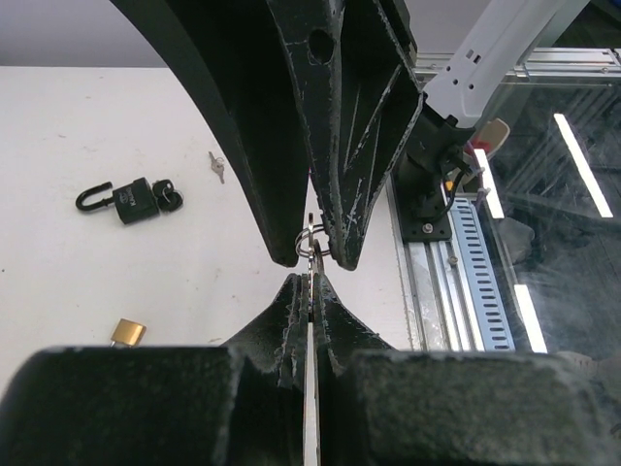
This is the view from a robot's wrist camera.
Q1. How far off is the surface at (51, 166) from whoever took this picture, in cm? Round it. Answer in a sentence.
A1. The camera is 56 cm from the surface at (51, 166).

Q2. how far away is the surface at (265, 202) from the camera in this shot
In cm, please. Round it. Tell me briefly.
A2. 15 cm from the camera.

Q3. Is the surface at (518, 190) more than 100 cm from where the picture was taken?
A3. No.

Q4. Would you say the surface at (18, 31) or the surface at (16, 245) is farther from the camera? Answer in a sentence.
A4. The surface at (18, 31) is further away.

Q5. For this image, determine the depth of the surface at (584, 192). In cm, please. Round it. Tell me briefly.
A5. Roughly 59 cm.

